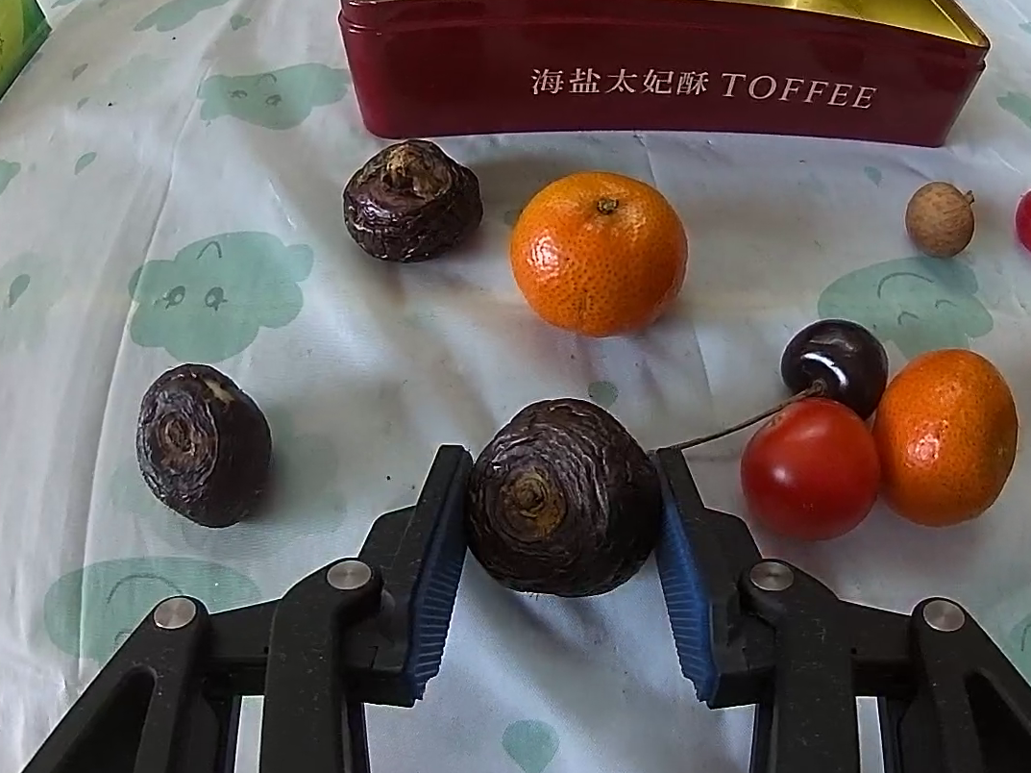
For a two-finger grasp, how wide is the orange at (600, 246)? Use a full sentence. Answer: The orange at (600, 246) is approximately 41 millimetres in width.
Does the tomato at (807, 467) or the orange at (600, 246) sit farther from the camera? Use a full sentence. Answer: Looking at the tomato at (807, 467) and the orange at (600, 246), the one further back is the orange.
Between the orange at (600, 246) and the tomato at (807, 467), what's the distance? Use a full sentence. Answer: The direct distance between the orange at (600, 246) and the tomato at (807, 467) works out to 65 millimetres.
